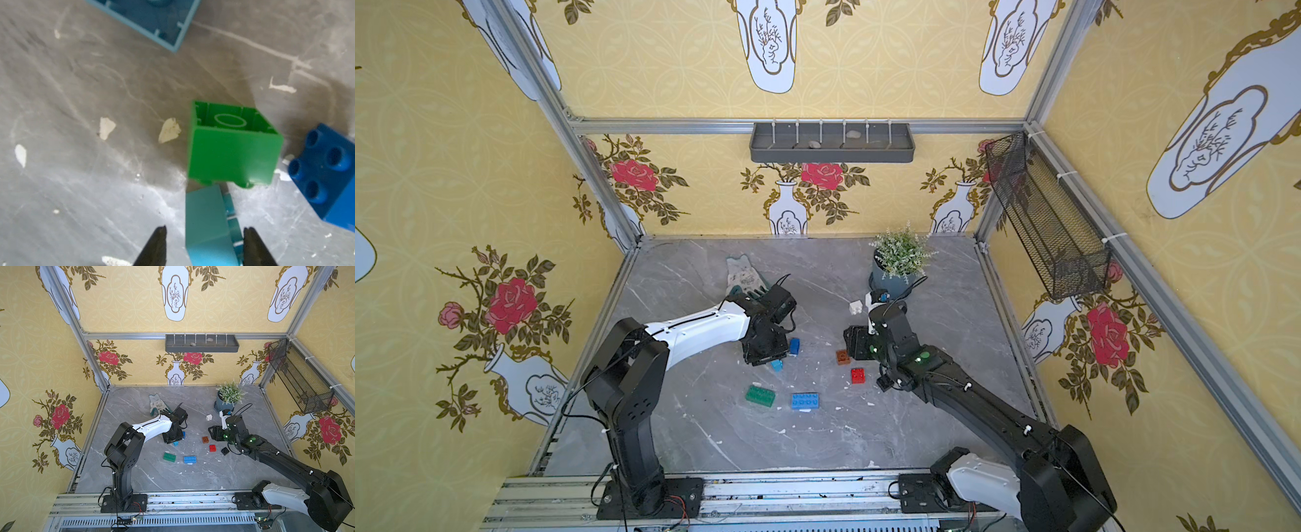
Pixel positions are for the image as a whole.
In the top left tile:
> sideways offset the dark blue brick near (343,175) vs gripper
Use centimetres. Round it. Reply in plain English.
Centering the tool tip on the dark blue brick near (343,175) calls for a sideways translation of 6 cm to the right.
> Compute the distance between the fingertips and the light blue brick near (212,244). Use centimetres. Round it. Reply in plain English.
The straight-line distance between the gripper tips and the light blue brick near (212,244) is 1 cm.
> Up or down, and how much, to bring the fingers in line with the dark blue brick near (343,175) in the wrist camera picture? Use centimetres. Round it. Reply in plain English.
In the gripper's frame, the dark blue brick near (343,175)'s up/down displacement from the approach line is 3 cm up.
